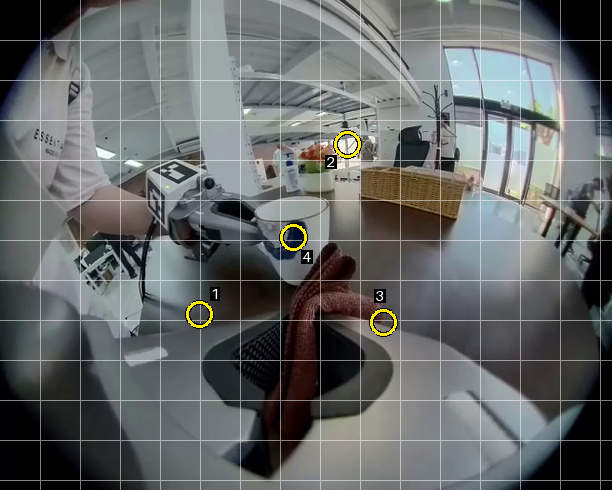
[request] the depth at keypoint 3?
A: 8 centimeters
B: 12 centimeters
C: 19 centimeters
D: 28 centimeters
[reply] B
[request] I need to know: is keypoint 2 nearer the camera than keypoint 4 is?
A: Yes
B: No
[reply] B
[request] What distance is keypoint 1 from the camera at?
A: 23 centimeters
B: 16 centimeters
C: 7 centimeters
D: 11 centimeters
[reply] B
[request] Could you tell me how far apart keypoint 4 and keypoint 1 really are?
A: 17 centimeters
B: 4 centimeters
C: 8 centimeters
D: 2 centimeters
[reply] A
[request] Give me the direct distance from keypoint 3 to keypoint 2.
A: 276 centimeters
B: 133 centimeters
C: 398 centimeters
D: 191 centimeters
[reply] A
